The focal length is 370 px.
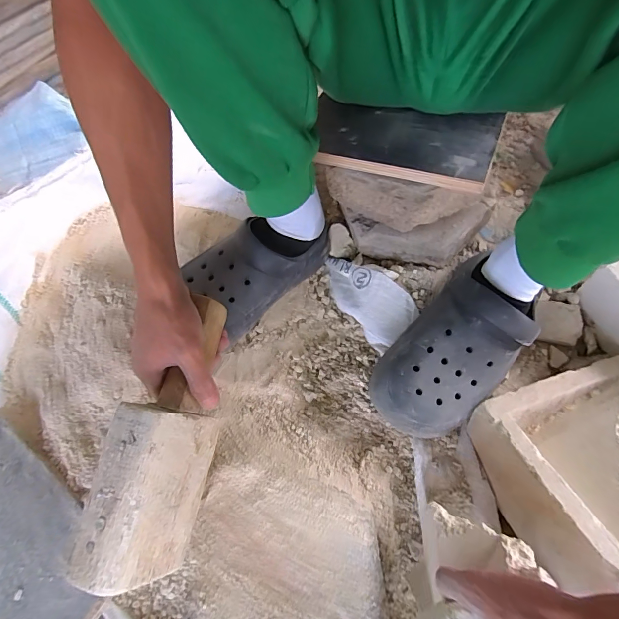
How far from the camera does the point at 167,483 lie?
0.32 m

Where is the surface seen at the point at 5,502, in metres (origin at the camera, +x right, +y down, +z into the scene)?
(-0.340, 0.216, 0.417)

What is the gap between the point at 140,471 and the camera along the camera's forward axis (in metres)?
0.30

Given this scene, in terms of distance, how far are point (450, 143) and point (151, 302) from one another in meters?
0.37

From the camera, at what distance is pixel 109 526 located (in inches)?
11.25

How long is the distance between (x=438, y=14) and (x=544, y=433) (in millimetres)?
422

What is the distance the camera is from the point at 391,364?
415 millimetres

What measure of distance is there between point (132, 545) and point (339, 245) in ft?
1.39

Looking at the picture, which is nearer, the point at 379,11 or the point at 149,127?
the point at 379,11

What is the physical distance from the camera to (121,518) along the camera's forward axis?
288mm

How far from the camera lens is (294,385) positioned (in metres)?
0.47

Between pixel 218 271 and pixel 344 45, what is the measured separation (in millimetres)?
265

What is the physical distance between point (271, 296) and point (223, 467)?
20.1 centimetres

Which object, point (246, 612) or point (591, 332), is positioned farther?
point (591, 332)

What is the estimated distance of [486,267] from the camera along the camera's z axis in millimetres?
403

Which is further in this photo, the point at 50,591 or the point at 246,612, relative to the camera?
the point at 50,591

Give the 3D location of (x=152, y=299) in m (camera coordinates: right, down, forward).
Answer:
(-0.143, -0.009, 0.340)

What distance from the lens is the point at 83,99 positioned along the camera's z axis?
0.30 metres

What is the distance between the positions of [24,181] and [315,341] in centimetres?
57.8

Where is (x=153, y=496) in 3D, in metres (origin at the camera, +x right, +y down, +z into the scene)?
(-0.128, 0.154, 0.307)

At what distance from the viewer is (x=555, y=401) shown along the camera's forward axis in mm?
404

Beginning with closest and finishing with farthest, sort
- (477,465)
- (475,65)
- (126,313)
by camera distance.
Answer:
(475,65), (477,465), (126,313)

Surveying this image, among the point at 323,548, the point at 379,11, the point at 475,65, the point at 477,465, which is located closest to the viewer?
the point at 379,11
